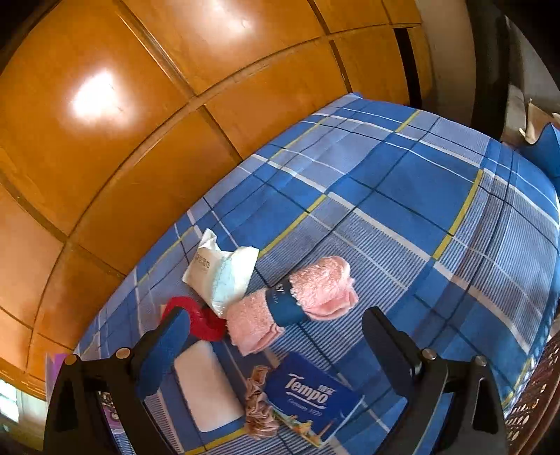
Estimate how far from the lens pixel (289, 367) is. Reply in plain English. It's roughly 15cm from the lens.
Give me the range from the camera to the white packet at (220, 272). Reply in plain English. I'd estimate 22cm.
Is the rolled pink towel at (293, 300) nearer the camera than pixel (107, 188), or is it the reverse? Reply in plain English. The closer one is the rolled pink towel at (293, 300).
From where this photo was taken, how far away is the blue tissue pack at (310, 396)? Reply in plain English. The blue tissue pack at (310, 396) sits about 13cm away.
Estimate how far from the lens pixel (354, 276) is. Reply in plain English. Depth: 20cm.
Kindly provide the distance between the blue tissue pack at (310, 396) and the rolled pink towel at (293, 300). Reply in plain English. Best guess: 8cm.
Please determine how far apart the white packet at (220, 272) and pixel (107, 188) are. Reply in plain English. About 31cm, straight-line.
